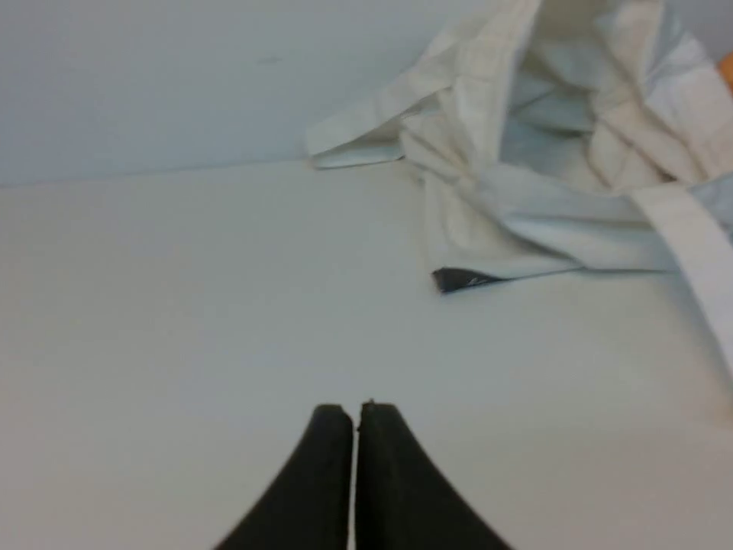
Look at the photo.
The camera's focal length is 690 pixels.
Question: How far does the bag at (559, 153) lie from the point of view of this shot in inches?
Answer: It's roughly 21.9in from the lens.

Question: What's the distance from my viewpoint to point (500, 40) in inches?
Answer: I'd estimate 17.9in.

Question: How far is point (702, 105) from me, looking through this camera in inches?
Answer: I'd estimate 18.7in.

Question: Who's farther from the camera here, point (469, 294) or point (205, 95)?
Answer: Point (205, 95) lies farther out.

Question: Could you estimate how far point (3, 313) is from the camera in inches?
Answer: 16.9in.

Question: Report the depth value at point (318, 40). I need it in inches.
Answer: I'd say 21.7in.

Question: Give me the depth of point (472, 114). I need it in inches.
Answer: The camera is 17.6in from point (472, 114).

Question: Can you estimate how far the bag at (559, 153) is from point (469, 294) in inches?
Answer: About 7.6in apart.

